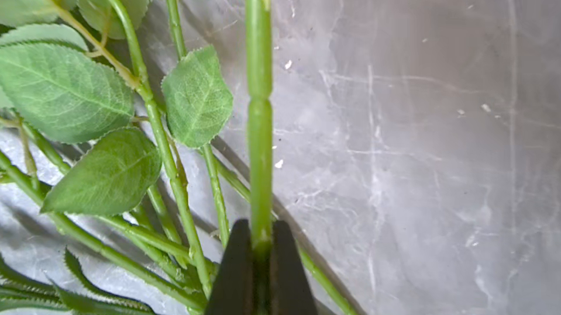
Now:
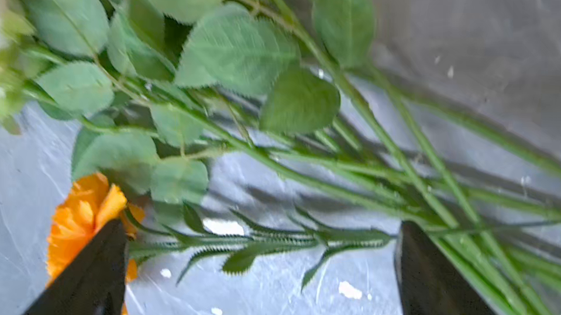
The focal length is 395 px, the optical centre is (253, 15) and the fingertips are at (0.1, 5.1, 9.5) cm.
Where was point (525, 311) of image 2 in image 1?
out of view
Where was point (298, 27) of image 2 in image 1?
[143, 85]
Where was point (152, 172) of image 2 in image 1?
out of view
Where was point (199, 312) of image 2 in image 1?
out of view
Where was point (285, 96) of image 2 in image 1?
[92, 173]
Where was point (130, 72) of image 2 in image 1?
out of view
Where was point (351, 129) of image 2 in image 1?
[160, 188]
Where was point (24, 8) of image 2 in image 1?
out of view
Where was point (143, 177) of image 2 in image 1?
out of view
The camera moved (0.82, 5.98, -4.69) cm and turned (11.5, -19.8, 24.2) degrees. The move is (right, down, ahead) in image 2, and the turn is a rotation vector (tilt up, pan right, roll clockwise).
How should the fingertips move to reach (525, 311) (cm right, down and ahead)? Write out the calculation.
Match in image 1: out of view, so can't triangulate
Depth ≈ 19.5 cm
Right of the camera ≈ 13.4 cm
Down from the camera ≈ 13.7 cm
Offset = (right, down, depth) - fingertips = (13.4, 13.7, 19.5) - (0.1, 5.1, 9.5) = (13.3, 8.6, 10.0) cm
Between the fingers? no
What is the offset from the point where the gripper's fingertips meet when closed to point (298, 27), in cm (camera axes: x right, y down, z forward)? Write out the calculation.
Match in image 1: (143, 85)
Lens distortion: small
With the camera's turn undone = (143, 85) rotated by (-11.5, 19.8, -24.2) degrees = (333, 179)
Parallax in y = 179 - 27 = 152 px
Pixels from centre = 179 - 15 = 164 px
Depth = (focal length × move down - pixels from centre × move ahead) / parallax = (395 × 5.98 - 164 × (-4.69)) / 152 = (2362.1 - (-769.16)) / 152 = 3131.26 / 152 = 20.6 cm
Right of the camera = (x - centre x) × depth / focal length = (298 - 253) × 20.6 / 395 = 2.3 cm
Down from the camera = (y - centre y) × depth / focal length = (27 - 15) × 20.6 / 395 = 0.6 cm
Offset = (right, down, depth) - fingertips = (2.3, 0.6, 20.6) - (0.1, 5.1, 9.5) = (2.2, -4.5, 11.1) cm
Between the fingers? no
